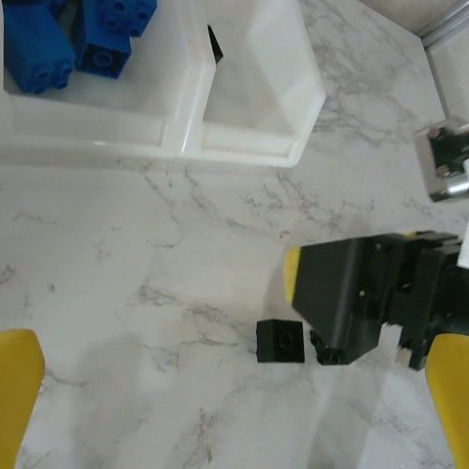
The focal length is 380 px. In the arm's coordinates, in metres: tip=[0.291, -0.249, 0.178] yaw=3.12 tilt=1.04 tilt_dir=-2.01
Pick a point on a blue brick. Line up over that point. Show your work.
Blue brick: at (102, 49)
Spot straight below the gripper: (72, 369)
Error right in the image ≈ -0.022 m (as if seen from straight overhead; perspective puts the point's pixel right of the landing spot)
Error up in the image ≈ 0.208 m
Image right, in the arm's axes = (cos(yaw), sin(yaw)) = (cos(3.12), sin(3.12)) = (-1.000, 0.022)
Image up, in the arm's axes = (-sin(yaw), cos(yaw)) = (-0.022, -1.000)
Move = error right × image right + error up × image up = -0.022 × (-1.000, 0.022) + 0.208 × (-0.022, -1.000) = (0.017, -0.208) m
New position = tip + move = (0.291, -0.249) + (0.017, -0.208) = (0.308, -0.457) m
Distance to move = √(0.017² + (-0.208)²) = 0.209 m
Lined up before moving (within 0.02 m)? 0.209 ≥ 0.02, so no
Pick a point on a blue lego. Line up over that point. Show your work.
Blue lego: at (39, 56)
Spot straight below the gripper: (72, 369)
Error right in the image ≈ -0.058 m
Error up in the image ≈ 0.177 m
Image right, in the arm's axes = (cos(yaw), sin(yaw)) = (cos(3.12), sin(3.12)) = (-1.000, 0.022)
Image up, in the arm's axes = (-sin(yaw), cos(yaw)) = (-0.022, -1.000)
Move = error right × image right + error up × image up = -0.058 × (-1.000, 0.022) + 0.177 × (-0.022, -1.000) = (0.054, -0.178) m
New position = tip + move = (0.291, -0.249) + (0.054, -0.178) = (0.345, -0.427) m
Distance to move = √(0.054² + (-0.178)²) = 0.186 m
Lined up before moving (within 0.02 m)? 0.186 ≥ 0.02, so no
